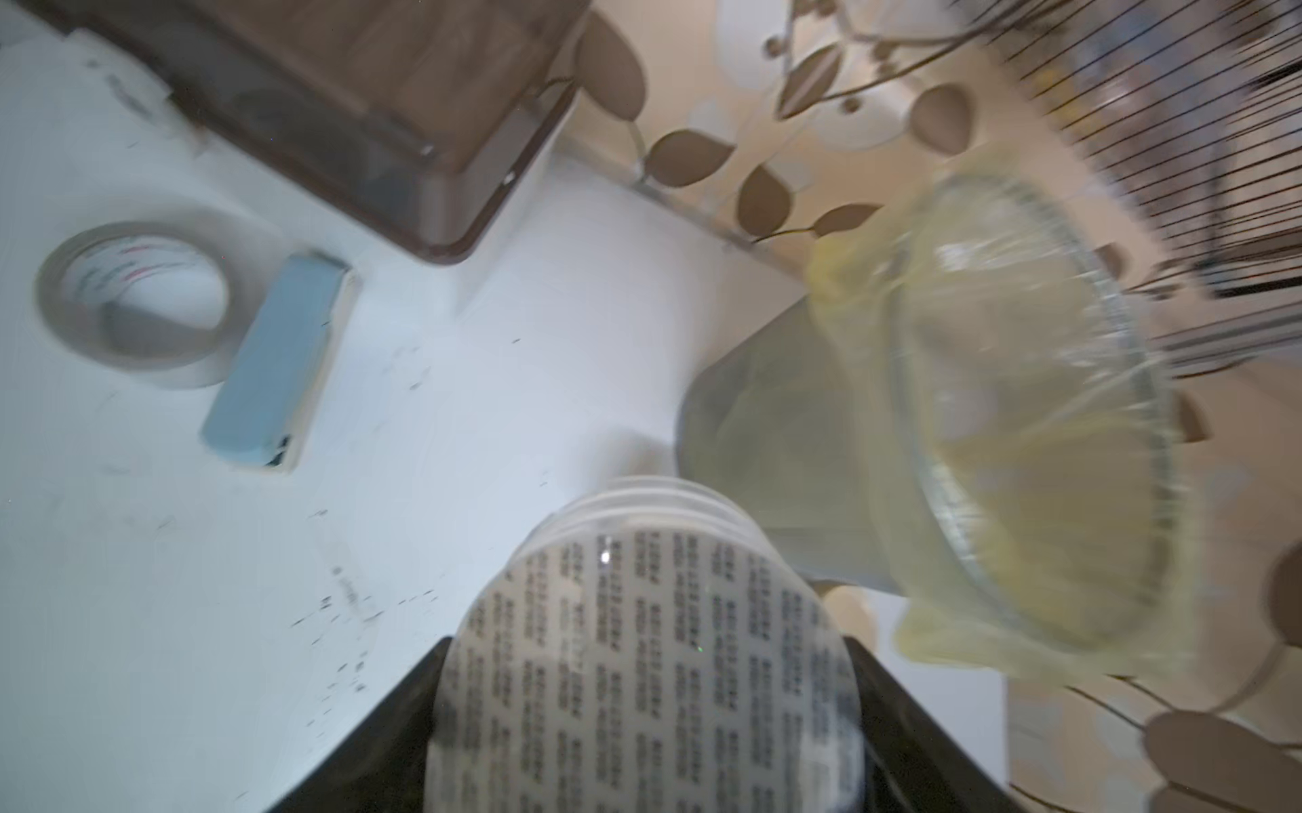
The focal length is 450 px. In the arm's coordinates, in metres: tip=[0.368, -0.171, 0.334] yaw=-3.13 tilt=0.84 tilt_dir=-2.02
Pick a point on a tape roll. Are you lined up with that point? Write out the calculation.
Tape roll: pixel (137, 297)
Spot straight below the gripper: (649, 662)
Gap right in the picture ≈ -0.238 m
Gap up in the picture ≈ 0.176 m
Picture right, in the arm's axes = (cos(yaw), sin(yaw)) = (cos(-3.13), sin(-3.13)) = (-1.000, -0.012)
Picture up, in the arm's axes = (-sin(yaw), cos(yaw)) = (0.012, -1.000)
Move = gap right × picture right + gap up × picture up = -0.238 × (-1.000, -0.012) + 0.176 × (0.012, -1.000) = (0.240, -0.173) m
New position = tip + move = (0.368, -0.171) + (0.240, -0.173) = (0.608, -0.344) m
Length of the move = √(0.240² + (-0.173)²) = 0.296 m
Lined up (within 0.02 m)? 0.296 ≥ 0.02, so no
